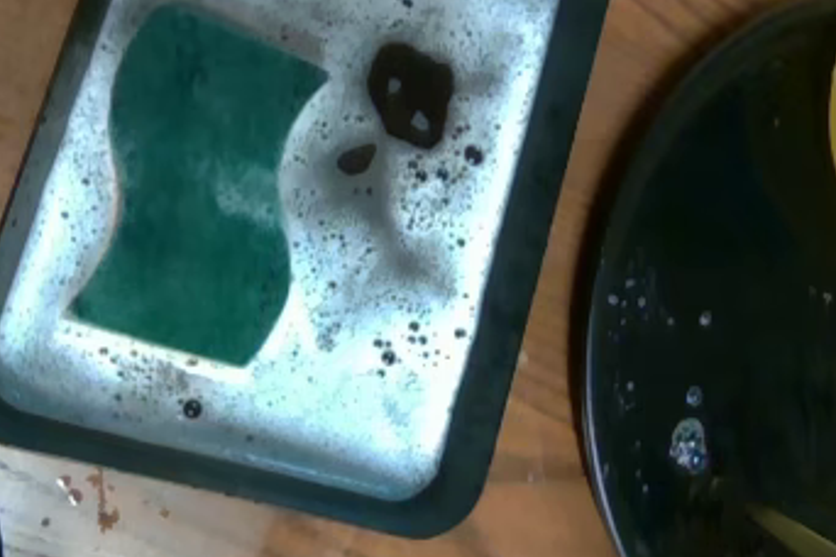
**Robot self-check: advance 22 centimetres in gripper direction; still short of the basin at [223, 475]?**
no

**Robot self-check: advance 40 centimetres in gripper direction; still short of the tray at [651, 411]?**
no

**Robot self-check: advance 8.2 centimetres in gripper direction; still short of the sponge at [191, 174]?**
yes

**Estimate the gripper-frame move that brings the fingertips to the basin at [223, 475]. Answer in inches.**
left: 1.6 inches, then down: 5.2 inches, then forward: 5.9 inches

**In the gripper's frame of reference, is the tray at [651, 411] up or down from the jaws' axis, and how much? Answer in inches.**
down: 5.9 inches

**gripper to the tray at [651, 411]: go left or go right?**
right

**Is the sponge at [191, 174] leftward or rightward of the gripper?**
left

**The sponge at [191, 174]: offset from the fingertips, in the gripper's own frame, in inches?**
left: 2.0 inches, then down: 1.1 inches, then forward: 7.3 inches

